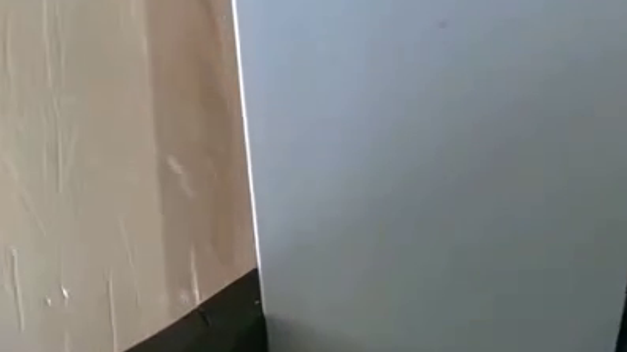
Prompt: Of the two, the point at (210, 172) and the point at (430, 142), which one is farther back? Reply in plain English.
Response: When the point at (210, 172) and the point at (430, 142) are compared by camera distance, the farther is the point at (210, 172).

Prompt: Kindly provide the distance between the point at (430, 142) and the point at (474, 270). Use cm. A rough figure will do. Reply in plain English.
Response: Measured in 3D, the distance from the point at (430, 142) to the point at (474, 270) is 2 centimeters.

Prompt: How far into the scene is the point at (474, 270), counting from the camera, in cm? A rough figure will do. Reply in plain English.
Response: The camera sees the point at (474, 270) at a depth of 7 centimeters.

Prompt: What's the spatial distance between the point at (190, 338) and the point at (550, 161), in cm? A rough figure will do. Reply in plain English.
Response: The direct distance between the point at (190, 338) and the point at (550, 161) works out to 5 centimeters.

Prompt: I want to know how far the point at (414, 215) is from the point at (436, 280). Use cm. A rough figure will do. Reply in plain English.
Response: Measured point to point, the point at (414, 215) and the point at (436, 280) are 1 centimeter apart.

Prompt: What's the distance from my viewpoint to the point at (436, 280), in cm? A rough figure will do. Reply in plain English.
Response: The estimated depth of the point at (436, 280) from the camera is 7 centimeters.

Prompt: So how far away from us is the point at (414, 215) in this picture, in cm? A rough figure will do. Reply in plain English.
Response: The range from the camera to the point at (414, 215) is 7 centimeters.

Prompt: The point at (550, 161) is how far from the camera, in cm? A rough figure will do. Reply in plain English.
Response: The camera depth at the point at (550, 161) is 6 centimeters.

